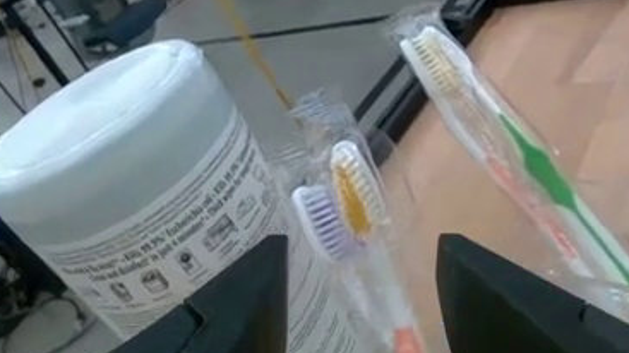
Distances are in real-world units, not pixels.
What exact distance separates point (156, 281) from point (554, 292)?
0.16m

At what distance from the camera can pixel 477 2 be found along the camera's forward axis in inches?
23.46

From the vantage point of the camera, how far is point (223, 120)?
22.1cm

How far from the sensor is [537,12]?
0.56m

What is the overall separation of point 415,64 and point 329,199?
10.1 centimetres

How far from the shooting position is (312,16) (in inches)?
132.40

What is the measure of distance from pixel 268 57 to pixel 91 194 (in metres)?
3.04

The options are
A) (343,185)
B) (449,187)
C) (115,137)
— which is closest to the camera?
(343,185)

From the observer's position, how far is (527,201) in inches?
10.05

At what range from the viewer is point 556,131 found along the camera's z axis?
1.354 ft

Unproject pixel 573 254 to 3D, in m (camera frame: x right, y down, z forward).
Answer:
(0.118, 0.035, 0.255)

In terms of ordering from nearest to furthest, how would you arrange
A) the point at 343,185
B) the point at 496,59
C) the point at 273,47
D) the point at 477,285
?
the point at 477,285 → the point at 343,185 → the point at 496,59 → the point at 273,47

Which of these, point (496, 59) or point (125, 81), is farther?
point (496, 59)

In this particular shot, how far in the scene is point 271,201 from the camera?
24.2cm

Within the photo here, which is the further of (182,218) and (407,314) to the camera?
(182,218)

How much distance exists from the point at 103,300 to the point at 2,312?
233.5 centimetres

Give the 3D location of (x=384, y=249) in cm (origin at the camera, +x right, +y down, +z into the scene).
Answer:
(2.2, 2.3, 17.5)

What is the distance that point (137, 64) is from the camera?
0.775 feet

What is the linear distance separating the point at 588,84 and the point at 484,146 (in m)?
0.24

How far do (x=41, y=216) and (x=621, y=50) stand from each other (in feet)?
1.48

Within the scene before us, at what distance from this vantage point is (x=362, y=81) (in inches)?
95.71

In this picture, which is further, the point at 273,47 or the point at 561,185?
the point at 273,47

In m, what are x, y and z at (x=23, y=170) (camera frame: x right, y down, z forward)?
(-0.103, -0.002, 0.194)
